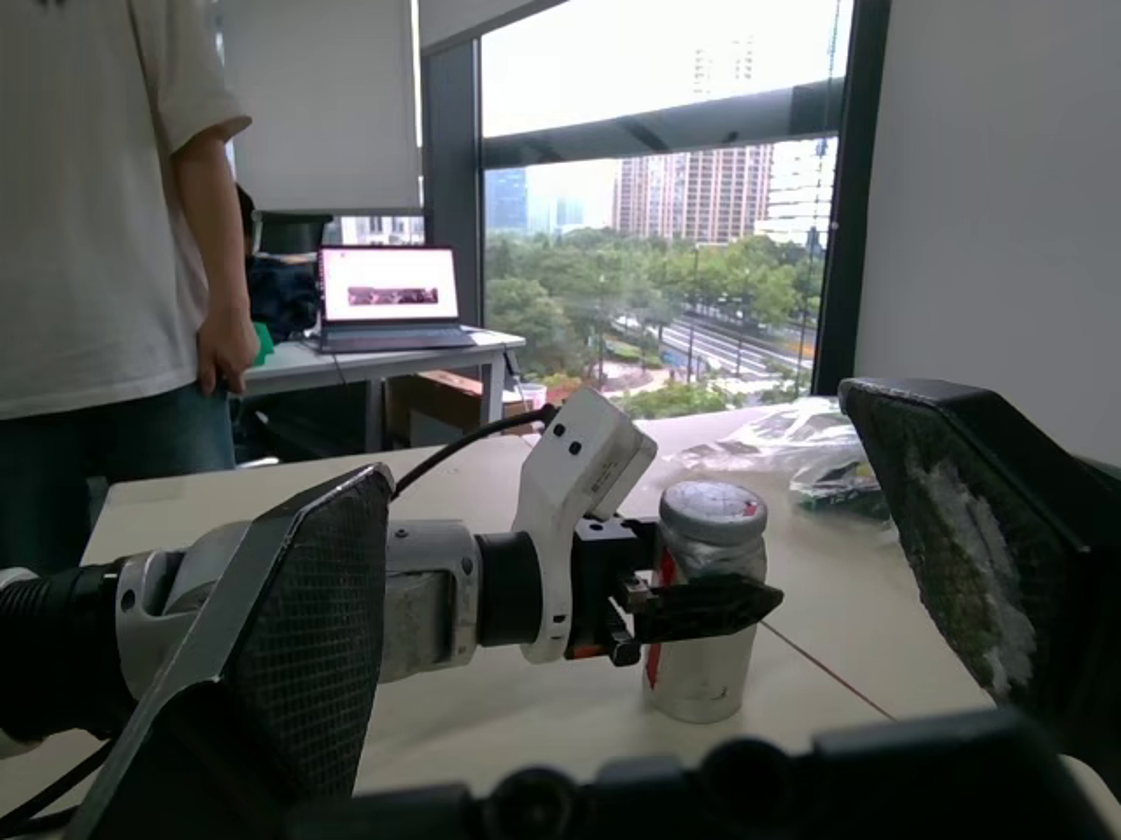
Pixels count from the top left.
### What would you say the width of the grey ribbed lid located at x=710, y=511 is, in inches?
1.9 in.

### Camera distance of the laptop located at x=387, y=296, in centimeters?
137.4 cm.

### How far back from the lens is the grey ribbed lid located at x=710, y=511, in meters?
0.306 m.

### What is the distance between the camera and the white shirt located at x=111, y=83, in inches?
33.2 in.

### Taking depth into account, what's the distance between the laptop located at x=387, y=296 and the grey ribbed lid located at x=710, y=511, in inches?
46.3 in.

